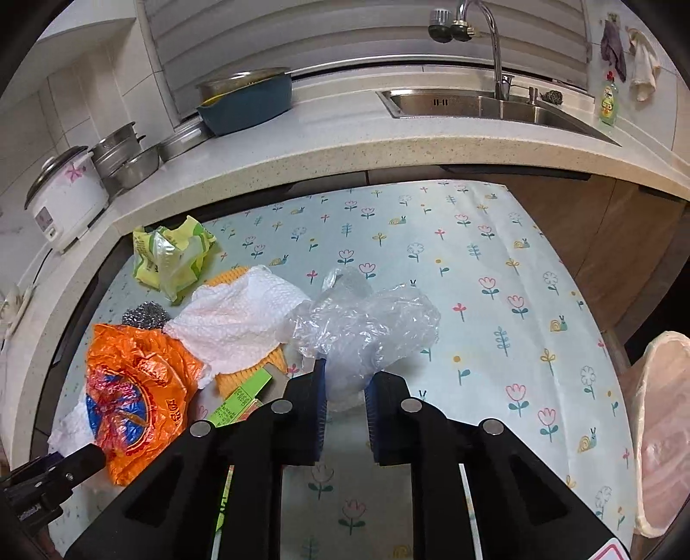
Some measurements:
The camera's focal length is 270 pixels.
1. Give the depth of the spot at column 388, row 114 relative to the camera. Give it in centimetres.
39.2
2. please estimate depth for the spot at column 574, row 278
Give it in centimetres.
48.9
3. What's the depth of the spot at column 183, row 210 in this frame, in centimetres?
36.8
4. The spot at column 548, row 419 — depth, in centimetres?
12.3
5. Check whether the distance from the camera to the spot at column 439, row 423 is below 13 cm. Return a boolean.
true
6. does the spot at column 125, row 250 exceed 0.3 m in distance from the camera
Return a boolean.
true
